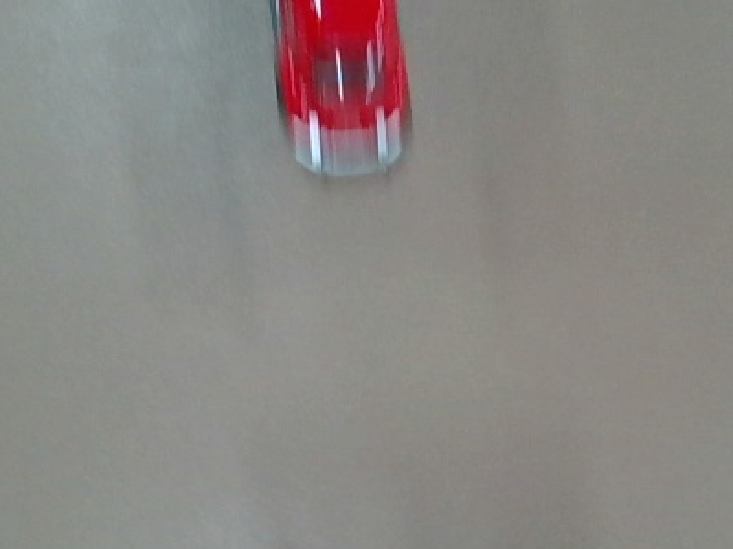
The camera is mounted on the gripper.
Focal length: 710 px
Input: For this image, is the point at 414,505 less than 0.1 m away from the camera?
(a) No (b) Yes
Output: a
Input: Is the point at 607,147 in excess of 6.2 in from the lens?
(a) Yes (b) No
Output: a
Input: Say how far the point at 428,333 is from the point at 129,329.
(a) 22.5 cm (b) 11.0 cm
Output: b
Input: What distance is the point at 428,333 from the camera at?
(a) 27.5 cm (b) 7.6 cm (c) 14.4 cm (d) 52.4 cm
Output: a
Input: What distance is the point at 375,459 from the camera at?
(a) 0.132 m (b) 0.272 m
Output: b
